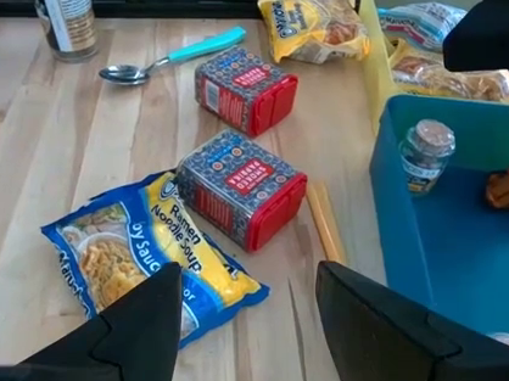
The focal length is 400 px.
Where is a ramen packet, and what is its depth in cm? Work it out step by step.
Position in the image: (132, 231)
Edge pixels: (82, 304), (203, 234)
Size in the image = √((203 - 82)² + (304 - 234)²) = 140 px
Real size ≈ 9.5 cm
Depth = focal length × real size / size in the image = 400 × 9.5 / 140 = 27.1 cm
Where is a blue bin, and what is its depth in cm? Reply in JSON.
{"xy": [508, 269], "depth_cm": 31.0}
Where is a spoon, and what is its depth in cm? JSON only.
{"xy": [127, 74], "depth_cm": 43.2}
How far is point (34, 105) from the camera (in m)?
0.416
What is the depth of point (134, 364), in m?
0.064
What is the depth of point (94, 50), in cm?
47.1
